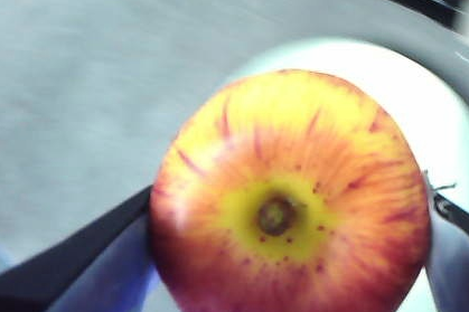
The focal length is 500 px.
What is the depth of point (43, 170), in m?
0.419
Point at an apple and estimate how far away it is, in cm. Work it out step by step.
Location: (289, 221)
Endpoints: (150, 225), (426, 198)
Span in pixels = sqrt((426 - 150)^2 + (225 - 198)^2) = 277 px
Real span ≈ 6.5 cm
Depth = focal length * real span / span in pixels = 500 * 6.5 / 277 = 11.7 cm
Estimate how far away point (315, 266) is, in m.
0.114
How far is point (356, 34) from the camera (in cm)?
37.0
